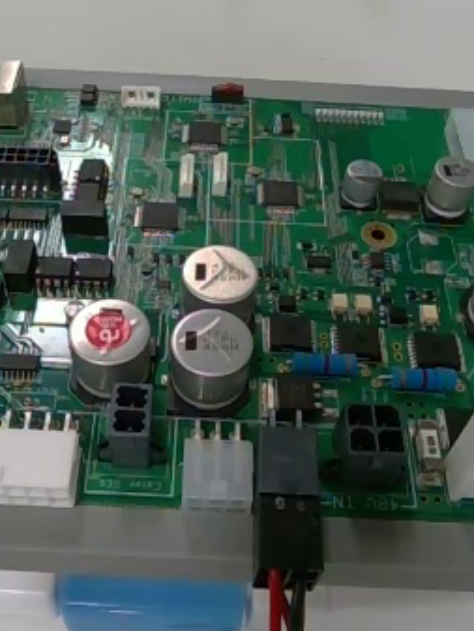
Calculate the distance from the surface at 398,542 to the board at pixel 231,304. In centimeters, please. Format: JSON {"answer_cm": 6.2}
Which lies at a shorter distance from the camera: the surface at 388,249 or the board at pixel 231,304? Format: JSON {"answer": "board at pixel 231,304"}
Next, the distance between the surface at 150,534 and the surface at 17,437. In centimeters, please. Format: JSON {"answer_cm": 3.4}
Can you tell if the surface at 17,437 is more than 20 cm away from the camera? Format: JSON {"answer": false}
